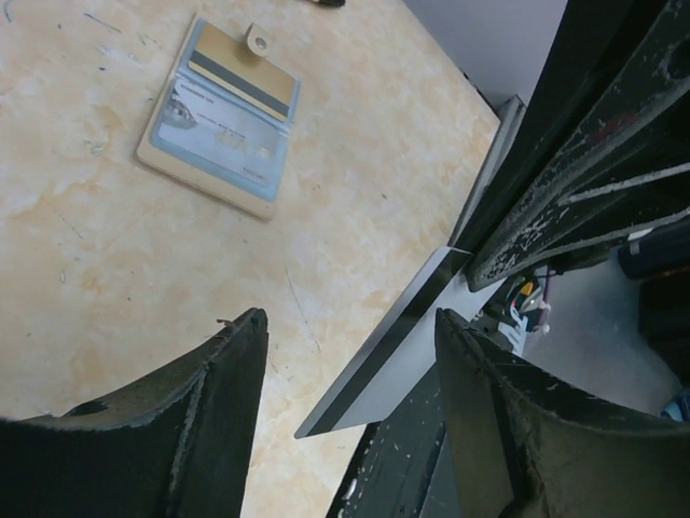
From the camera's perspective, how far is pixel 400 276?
1.391 feet

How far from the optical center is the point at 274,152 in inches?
14.52

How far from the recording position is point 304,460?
311 mm

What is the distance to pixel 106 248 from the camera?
27.8 cm

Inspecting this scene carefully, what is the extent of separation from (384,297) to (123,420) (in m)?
0.346

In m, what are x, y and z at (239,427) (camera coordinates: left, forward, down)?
(0.026, 0.114, 0.041)

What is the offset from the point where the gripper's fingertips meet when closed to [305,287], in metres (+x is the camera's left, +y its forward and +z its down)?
(0.031, 0.207, 0.002)

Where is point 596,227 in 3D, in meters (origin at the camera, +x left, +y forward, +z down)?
(-0.082, 0.151, -0.010)

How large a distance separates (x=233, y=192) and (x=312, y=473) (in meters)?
0.202

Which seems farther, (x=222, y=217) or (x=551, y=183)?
(x=222, y=217)

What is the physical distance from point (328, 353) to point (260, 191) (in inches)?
5.19

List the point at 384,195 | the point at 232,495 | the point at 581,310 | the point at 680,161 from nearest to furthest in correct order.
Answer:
the point at 232,495 → the point at 680,161 → the point at 384,195 → the point at 581,310

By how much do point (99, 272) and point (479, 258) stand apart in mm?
225

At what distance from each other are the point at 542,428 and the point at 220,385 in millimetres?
62

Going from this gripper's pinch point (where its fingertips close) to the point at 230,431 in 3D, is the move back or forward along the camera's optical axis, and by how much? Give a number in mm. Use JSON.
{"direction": "back", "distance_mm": 44}

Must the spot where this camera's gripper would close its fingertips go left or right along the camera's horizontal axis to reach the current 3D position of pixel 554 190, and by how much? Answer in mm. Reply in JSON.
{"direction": "right", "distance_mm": 56}

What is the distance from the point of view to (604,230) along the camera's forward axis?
0.492 ft

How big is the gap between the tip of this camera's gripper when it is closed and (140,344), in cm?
17.5

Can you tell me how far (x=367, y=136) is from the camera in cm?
45.9

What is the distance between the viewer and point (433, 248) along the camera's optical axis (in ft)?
1.533

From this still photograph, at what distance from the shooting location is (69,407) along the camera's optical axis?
242 millimetres

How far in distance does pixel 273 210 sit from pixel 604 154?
0.871 ft

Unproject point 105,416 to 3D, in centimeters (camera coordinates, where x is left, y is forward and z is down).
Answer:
(3.4, 6.7, 2.3)

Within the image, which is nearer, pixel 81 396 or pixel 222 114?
pixel 81 396

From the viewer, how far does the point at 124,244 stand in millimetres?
286

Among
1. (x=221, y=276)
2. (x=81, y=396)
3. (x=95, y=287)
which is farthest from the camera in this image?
(x=221, y=276)

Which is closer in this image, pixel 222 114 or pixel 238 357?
pixel 238 357
